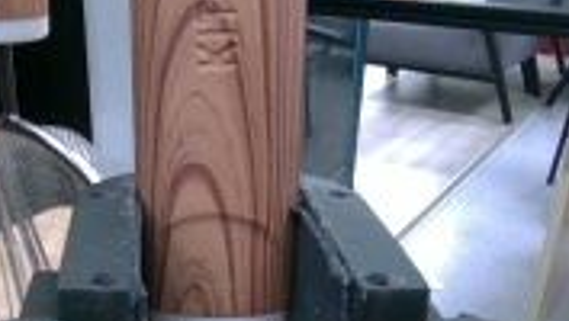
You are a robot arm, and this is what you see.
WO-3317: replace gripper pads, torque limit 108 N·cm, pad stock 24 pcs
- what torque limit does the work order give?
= The torque limit is 108 N·cm.
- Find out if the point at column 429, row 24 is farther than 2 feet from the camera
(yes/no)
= yes
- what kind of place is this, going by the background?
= It looks like an indoor room with a pale floor and a grey upholstered seat on dark legs.
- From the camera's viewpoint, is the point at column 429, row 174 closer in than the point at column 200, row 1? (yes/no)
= no
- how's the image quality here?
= It's fairly soft and low-res, with a bright, washed-out patch of floor on the right.
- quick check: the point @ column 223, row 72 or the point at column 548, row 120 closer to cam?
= point @ column 223, row 72
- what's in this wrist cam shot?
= A wood-grain cylinder with raised or engraved lettering sits between two dark gripper jaws, with a room and some furniture behind it.
